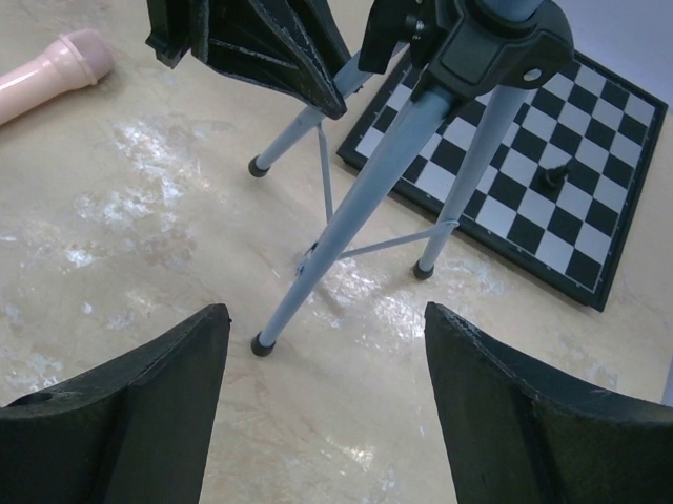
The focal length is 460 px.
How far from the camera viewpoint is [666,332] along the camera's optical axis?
1.620ft

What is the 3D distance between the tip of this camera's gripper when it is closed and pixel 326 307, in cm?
28.8

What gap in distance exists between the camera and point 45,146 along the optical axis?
1.433ft

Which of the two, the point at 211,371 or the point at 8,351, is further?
the point at 8,351

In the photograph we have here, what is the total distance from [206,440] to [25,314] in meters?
0.35

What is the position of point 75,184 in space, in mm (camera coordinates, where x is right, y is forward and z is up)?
(-250, 430, 65)

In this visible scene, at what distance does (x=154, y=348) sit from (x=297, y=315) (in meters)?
0.33

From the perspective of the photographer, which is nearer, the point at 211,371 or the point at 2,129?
the point at 211,371

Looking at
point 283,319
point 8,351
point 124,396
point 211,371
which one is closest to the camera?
point 124,396

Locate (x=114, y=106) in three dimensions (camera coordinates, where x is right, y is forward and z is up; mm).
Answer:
(-229, 465, 150)

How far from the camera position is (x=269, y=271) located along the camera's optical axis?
43.6 cm

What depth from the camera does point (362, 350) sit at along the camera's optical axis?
427 mm

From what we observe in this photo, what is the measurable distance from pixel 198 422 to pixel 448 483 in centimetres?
35.6

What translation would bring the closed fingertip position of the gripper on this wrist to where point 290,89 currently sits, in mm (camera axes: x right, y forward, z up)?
(-22, 109, 119)

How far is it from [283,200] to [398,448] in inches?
10.22

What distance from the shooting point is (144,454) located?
81 mm

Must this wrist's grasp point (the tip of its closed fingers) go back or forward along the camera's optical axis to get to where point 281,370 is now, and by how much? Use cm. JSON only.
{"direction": "forward", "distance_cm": 26.0}

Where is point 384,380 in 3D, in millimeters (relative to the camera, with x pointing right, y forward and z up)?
(44, 421, -119)

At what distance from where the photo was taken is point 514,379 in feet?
0.28

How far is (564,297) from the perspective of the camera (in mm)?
484

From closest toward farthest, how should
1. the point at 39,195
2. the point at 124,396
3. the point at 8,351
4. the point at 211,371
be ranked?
1. the point at 124,396
2. the point at 211,371
3. the point at 8,351
4. the point at 39,195

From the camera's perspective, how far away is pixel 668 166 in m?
0.57

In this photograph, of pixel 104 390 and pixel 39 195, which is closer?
pixel 104 390

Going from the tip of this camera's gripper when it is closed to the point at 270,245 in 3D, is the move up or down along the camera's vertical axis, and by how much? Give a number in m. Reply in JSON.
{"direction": "up", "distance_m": 0.035}

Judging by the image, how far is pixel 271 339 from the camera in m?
0.38

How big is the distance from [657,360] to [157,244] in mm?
524

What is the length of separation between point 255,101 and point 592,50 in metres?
0.45
